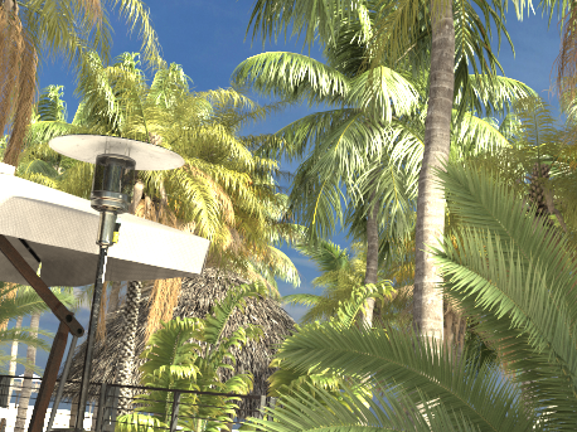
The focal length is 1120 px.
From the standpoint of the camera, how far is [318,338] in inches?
282

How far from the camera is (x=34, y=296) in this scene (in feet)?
71.8

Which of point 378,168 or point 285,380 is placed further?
point 378,168

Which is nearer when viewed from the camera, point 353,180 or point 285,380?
point 285,380

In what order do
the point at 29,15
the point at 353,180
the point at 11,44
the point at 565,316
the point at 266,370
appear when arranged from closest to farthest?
the point at 565,316 < the point at 11,44 < the point at 29,15 < the point at 266,370 < the point at 353,180

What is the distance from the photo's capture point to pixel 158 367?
49.8 feet

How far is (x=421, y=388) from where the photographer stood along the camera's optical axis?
6.91 metres

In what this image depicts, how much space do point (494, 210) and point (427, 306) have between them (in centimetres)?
697

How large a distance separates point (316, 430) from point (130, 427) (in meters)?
8.70

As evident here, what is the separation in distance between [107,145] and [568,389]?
9.94 ft

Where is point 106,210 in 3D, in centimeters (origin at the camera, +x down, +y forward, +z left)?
(-3, 563, 92)

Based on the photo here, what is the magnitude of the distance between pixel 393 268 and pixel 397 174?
10.2 meters

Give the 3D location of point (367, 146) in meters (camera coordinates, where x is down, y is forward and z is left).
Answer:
(-1.82, 29.43, -2.07)

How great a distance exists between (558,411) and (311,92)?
2592 cm

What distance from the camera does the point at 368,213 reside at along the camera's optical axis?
31.7 metres

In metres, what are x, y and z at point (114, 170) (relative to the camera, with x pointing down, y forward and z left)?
(-0.23, 5.66, 0.89)

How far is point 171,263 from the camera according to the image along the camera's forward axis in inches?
252

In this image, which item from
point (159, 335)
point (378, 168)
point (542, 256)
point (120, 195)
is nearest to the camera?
point (120, 195)

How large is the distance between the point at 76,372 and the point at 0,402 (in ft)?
56.6

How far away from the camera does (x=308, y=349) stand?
7190 mm

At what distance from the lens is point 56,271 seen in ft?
26.9

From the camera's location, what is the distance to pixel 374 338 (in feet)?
23.2

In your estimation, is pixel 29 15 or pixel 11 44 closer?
pixel 11 44
